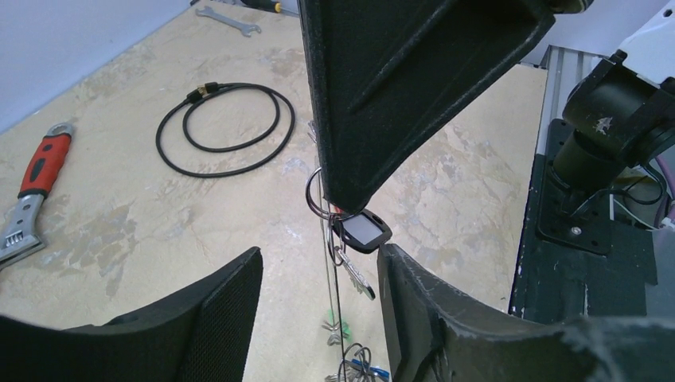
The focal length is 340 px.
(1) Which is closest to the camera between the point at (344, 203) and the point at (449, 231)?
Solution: the point at (344, 203)
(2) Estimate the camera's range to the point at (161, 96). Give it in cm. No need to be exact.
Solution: 54 centimetres
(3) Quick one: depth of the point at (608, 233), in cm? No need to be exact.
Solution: 36 centimetres
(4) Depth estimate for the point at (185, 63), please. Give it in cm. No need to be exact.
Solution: 59 centimetres
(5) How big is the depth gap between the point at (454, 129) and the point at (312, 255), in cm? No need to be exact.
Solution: 11 centimetres
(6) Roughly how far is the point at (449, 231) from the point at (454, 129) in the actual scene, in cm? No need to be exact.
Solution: 17 centimetres
